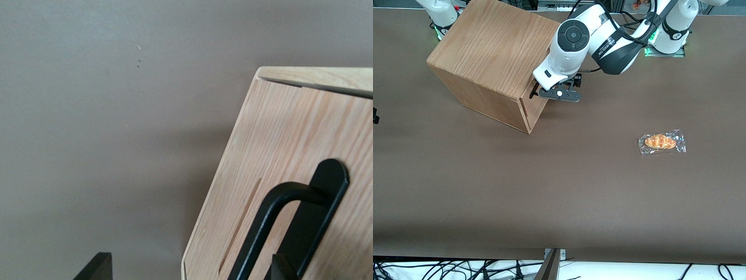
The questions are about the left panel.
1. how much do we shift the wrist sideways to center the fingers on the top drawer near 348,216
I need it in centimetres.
8.2 cm right
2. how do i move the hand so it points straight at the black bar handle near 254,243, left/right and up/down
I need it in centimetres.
3.6 cm right, then 0.8 cm up
